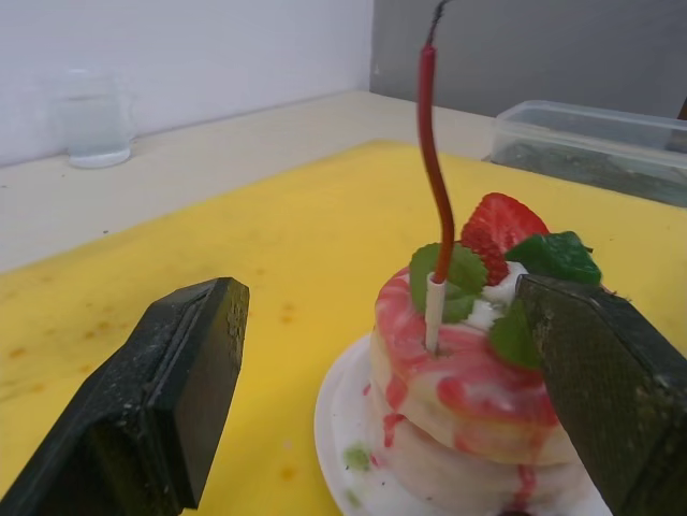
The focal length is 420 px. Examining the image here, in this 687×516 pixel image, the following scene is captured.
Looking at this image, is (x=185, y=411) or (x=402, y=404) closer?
(x=185, y=411)

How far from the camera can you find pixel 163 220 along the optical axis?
1.065 feet

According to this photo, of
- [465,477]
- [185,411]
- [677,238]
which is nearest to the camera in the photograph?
[185,411]

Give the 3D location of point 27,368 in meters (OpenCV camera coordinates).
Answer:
(-0.147, 0.051, 0.198)

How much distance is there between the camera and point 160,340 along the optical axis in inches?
2.60

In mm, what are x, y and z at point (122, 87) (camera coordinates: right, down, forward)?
(-268, -210, 518)

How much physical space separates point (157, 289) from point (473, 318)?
198 mm

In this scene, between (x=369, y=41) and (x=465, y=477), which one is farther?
(x=369, y=41)

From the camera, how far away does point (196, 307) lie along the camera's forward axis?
0.074 meters

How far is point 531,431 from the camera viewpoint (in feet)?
0.355

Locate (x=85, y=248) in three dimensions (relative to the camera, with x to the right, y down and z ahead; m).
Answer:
(-0.174, -0.007, 0.287)

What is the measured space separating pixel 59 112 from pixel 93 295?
31.9 centimetres

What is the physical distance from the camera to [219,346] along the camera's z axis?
0.245 feet

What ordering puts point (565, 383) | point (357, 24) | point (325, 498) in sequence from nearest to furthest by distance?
point (565, 383)
point (325, 498)
point (357, 24)

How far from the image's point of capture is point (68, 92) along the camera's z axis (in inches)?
18.81

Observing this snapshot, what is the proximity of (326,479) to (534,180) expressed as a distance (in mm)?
365

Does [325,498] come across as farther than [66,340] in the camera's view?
No

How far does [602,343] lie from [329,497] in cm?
11.9

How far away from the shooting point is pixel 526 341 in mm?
103

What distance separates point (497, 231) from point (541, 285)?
0.051 metres

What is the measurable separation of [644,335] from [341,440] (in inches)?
4.48

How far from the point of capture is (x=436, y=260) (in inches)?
5.01

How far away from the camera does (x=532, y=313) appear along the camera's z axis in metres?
0.095
